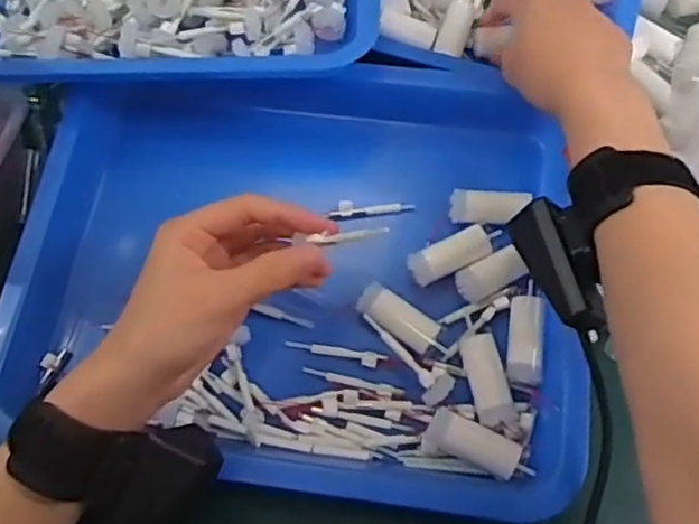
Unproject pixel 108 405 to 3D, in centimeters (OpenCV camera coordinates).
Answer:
(-11.1, 6.6, 33.3)

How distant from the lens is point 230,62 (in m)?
0.43

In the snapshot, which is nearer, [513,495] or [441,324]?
[513,495]

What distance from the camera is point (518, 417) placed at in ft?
1.29

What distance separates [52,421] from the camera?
1.085 feet

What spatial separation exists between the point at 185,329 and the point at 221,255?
5.4cm

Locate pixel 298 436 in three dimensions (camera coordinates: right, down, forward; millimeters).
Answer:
(-28, 96, 401)

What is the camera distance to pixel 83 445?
0.34 meters

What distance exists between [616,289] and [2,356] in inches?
12.90

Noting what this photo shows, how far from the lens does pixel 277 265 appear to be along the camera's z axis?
347 mm

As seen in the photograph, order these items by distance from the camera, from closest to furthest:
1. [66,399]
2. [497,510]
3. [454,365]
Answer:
1. [66,399]
2. [497,510]
3. [454,365]

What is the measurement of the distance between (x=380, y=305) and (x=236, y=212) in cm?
10.6

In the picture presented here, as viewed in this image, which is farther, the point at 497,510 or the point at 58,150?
the point at 58,150

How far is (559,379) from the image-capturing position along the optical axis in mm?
395

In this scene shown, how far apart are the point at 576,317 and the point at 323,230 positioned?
0.14m

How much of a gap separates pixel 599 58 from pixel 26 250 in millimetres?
338

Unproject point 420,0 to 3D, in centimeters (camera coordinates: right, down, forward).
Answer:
(5.1, -18.7, 51.0)

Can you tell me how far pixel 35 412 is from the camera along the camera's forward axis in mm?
336

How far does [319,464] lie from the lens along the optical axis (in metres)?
0.39

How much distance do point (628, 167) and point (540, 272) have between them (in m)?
0.07

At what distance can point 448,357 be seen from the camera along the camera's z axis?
0.42 meters

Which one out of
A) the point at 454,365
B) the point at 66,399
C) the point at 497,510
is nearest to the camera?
the point at 66,399
